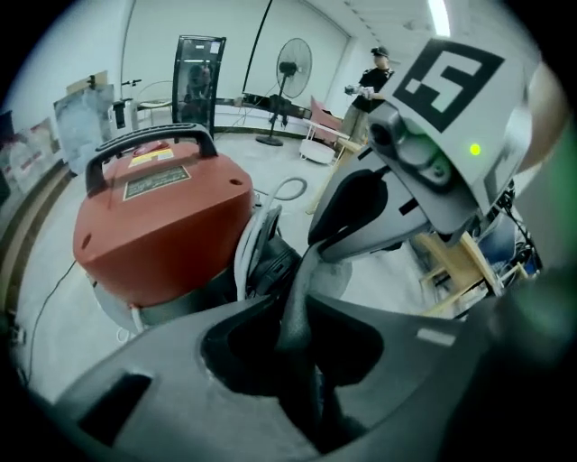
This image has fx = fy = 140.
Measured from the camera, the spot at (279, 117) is 79.5 in away.
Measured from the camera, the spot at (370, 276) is 25.9 in away.
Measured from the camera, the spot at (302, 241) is 27.4 in away.
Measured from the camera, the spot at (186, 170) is 4.2 in away.
